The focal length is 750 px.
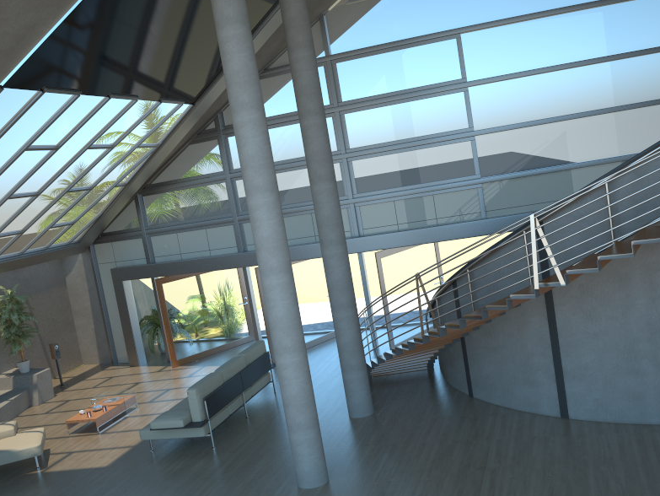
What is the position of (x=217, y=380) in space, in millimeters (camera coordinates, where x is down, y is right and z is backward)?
(1955, -1674, -11040)

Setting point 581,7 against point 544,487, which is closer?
point 544,487

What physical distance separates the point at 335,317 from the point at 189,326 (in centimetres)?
657

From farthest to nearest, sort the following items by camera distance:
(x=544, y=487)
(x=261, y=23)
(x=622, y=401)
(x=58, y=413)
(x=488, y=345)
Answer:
(x=58, y=413) → (x=261, y=23) → (x=488, y=345) → (x=622, y=401) → (x=544, y=487)

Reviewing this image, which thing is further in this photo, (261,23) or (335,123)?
(335,123)

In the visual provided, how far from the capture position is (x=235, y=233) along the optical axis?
51.0 feet

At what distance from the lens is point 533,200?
13798mm

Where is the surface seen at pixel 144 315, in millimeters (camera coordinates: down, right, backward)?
(1721, -4757, -19155)

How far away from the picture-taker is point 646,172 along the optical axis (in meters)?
8.43

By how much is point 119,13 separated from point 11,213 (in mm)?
5000

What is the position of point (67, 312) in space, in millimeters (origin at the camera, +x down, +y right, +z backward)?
(1542, -6278, -17833)

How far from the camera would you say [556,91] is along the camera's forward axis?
44.3 feet

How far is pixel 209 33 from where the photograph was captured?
38.0 ft

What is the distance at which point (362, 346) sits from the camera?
35.6 ft

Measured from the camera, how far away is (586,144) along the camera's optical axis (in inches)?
533

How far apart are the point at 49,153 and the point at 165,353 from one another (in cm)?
643

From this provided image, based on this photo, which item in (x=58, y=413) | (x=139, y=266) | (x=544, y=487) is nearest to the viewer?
(x=544, y=487)

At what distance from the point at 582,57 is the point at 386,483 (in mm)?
8713

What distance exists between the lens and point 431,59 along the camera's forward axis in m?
13.8

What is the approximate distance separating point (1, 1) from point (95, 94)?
10.4ft

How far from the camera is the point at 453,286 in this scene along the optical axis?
10.8 metres

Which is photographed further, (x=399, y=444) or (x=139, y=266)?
(x=139, y=266)

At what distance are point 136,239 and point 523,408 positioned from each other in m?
9.89
